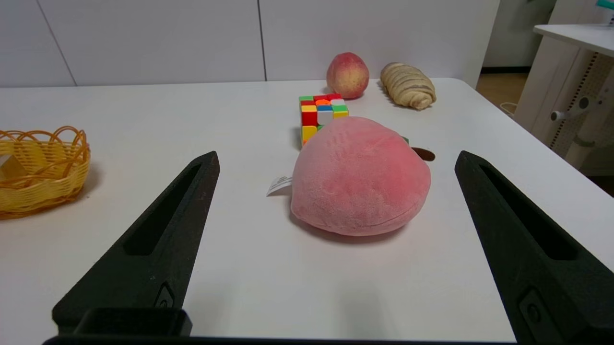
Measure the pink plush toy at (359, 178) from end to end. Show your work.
Real size ≈ 11.3 cm
Edge pixels: (297, 158), (425, 200)
Size in the image = √((425 − 297)² + (200 − 158)²) = 135 px
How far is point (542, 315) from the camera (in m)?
0.071
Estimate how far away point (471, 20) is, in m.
0.574
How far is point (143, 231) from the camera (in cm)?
8.0
